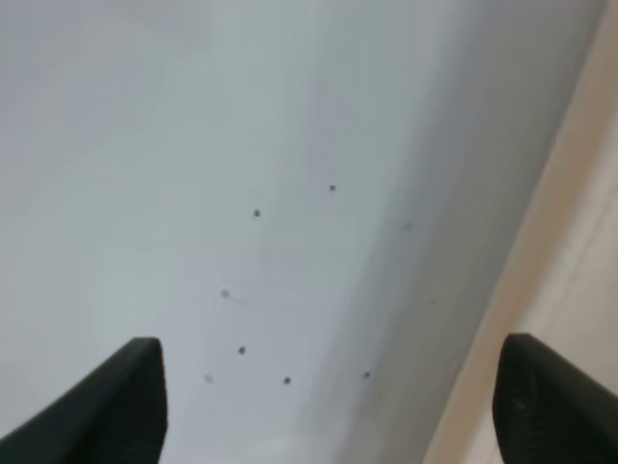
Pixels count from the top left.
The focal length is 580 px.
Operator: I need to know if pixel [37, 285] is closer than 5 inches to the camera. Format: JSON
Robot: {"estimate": false}
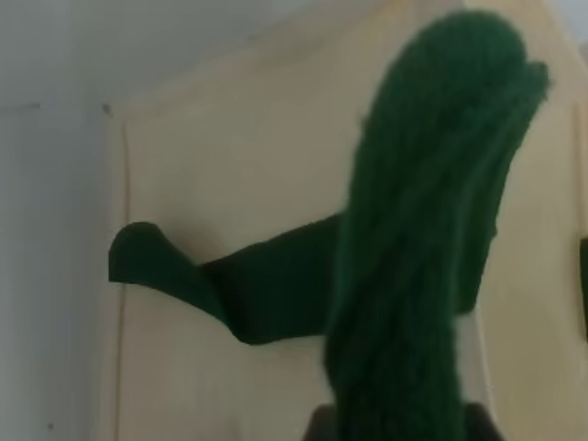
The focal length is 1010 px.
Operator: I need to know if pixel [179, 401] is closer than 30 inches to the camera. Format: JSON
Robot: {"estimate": true}
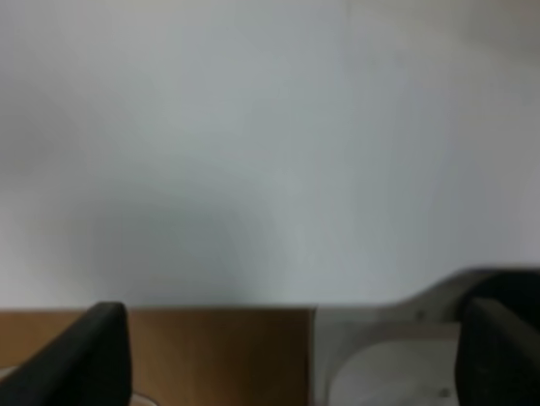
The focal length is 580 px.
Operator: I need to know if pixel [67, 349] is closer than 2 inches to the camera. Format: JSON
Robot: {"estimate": false}
